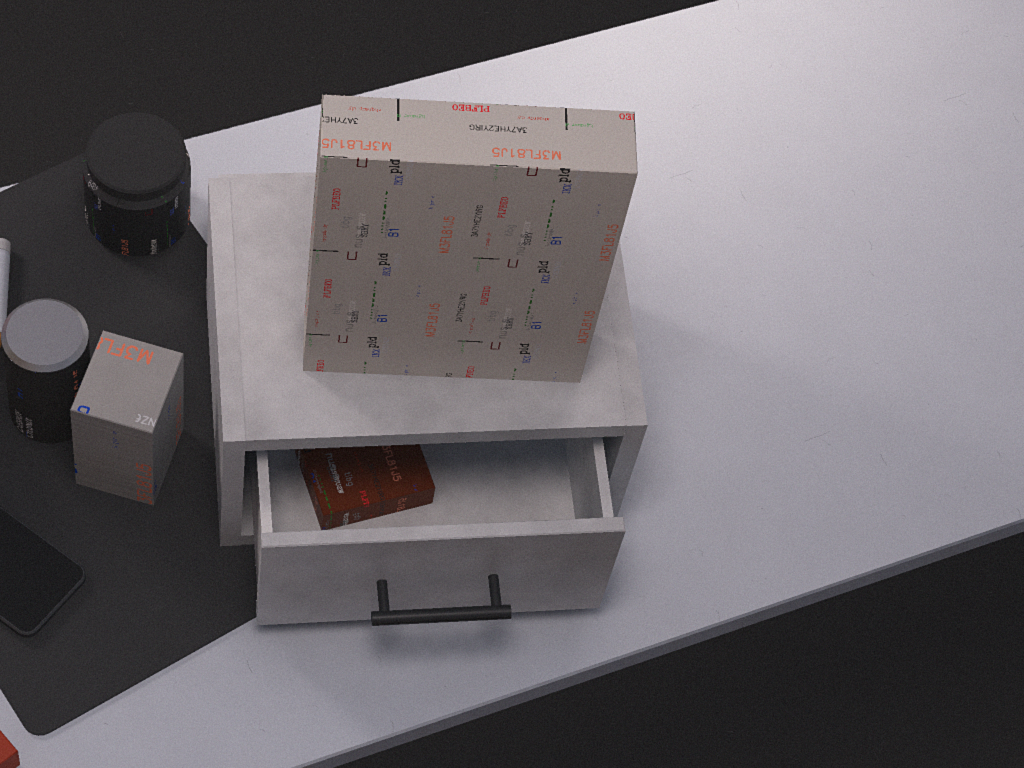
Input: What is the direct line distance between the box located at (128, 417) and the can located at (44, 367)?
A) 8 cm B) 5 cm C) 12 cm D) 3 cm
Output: A)
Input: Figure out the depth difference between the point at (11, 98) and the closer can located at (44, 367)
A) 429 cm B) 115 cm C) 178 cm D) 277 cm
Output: B)
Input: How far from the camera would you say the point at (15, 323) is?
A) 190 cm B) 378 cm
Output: A)
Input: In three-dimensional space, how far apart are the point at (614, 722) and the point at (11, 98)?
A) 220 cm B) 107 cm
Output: B)
